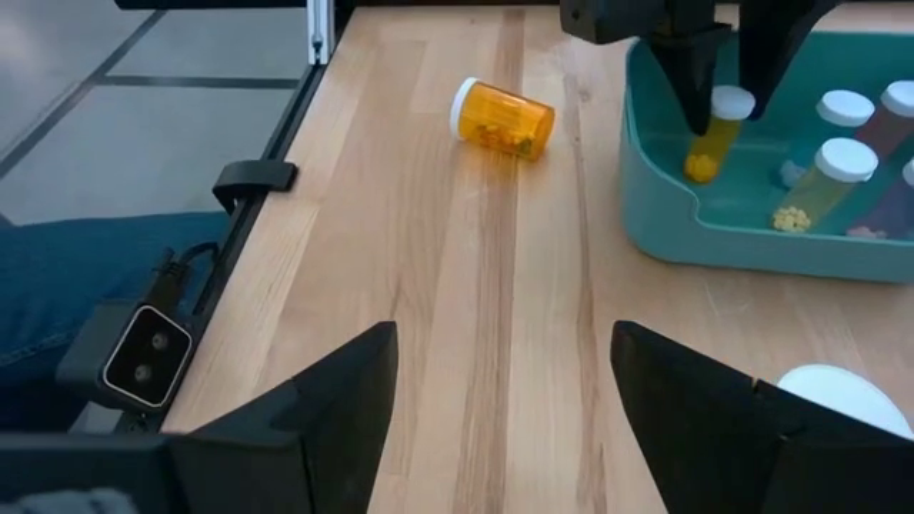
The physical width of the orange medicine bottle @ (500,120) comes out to 4 cm.
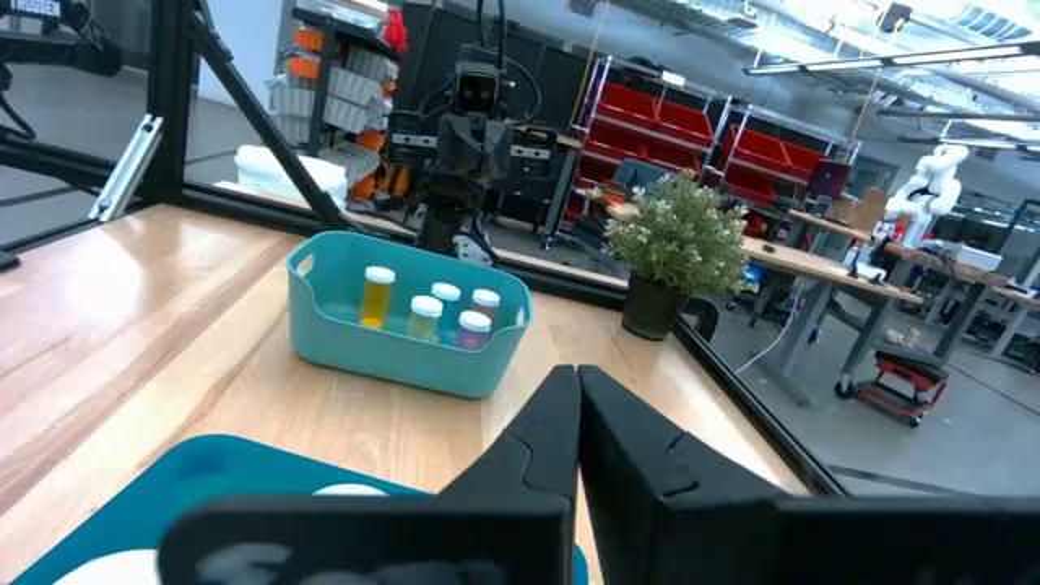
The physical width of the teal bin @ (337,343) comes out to 18 cm.
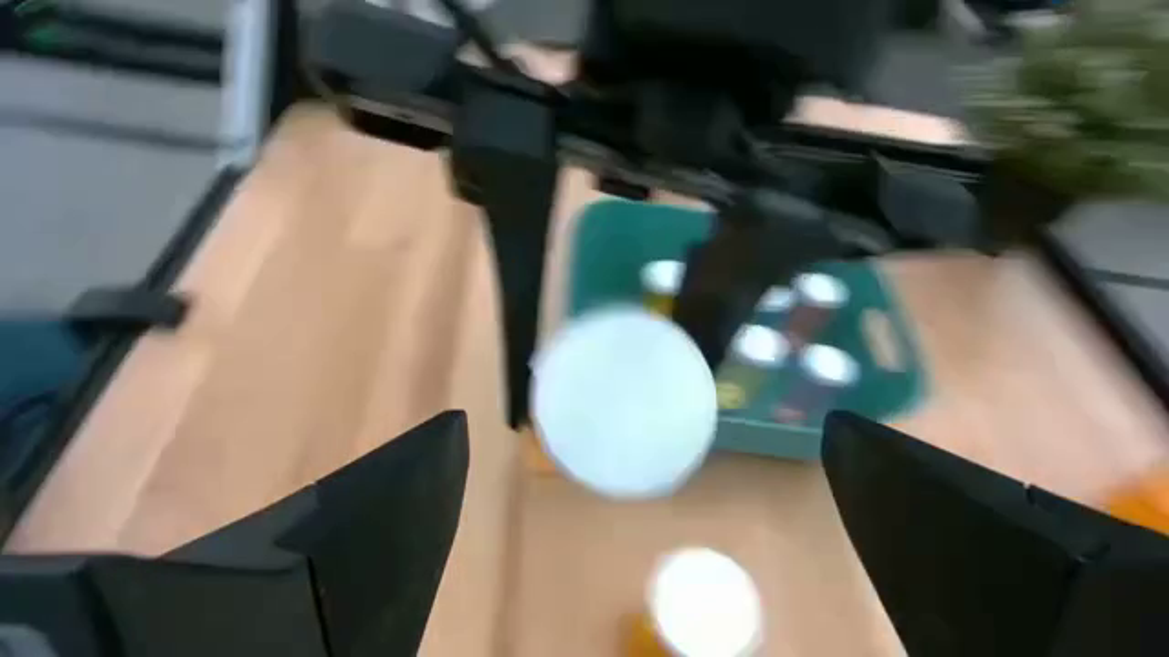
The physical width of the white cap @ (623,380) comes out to 5 cm.
